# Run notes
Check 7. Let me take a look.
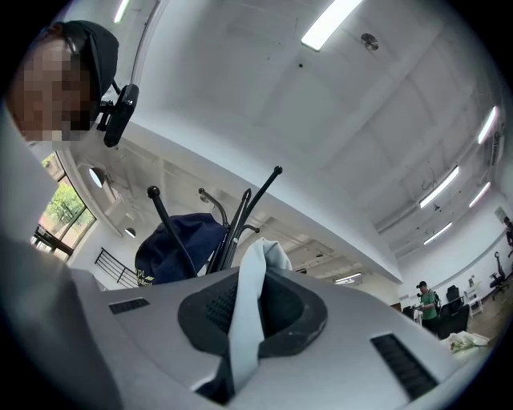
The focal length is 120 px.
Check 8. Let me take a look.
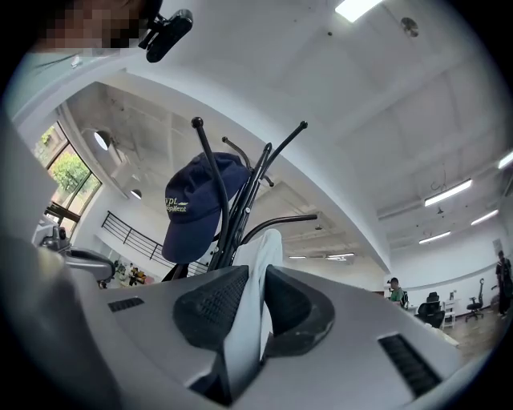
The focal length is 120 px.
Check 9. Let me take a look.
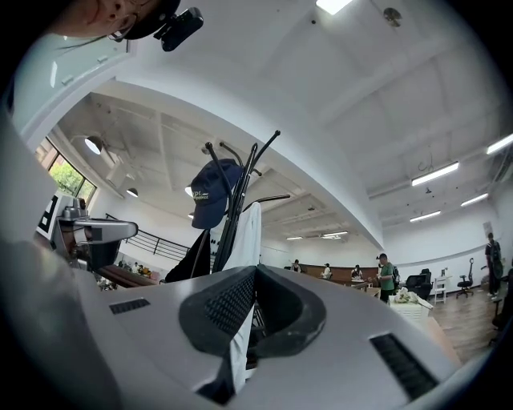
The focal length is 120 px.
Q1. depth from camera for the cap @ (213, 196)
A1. Approximately 1.2 ft.

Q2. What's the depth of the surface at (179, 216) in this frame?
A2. Approximately 17.0 ft.

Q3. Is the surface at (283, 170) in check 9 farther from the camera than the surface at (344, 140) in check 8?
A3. No.

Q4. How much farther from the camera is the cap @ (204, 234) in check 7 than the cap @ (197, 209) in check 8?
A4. 0.1 ft.

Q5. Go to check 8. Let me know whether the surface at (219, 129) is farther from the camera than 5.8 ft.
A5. No.

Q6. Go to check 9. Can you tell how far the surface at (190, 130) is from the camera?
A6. Approximately 7.3 ft.

